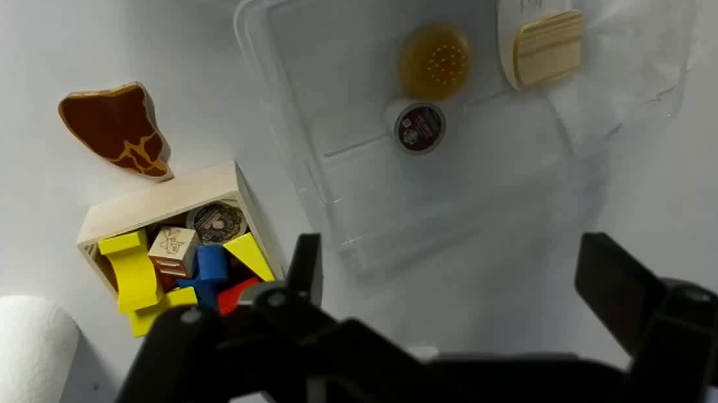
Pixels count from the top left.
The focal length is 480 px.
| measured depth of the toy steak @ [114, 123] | 38.7 centimetres |
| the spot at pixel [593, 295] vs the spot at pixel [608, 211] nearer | the spot at pixel [593, 295] |
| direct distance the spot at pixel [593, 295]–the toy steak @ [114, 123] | 37.2 centimetres |
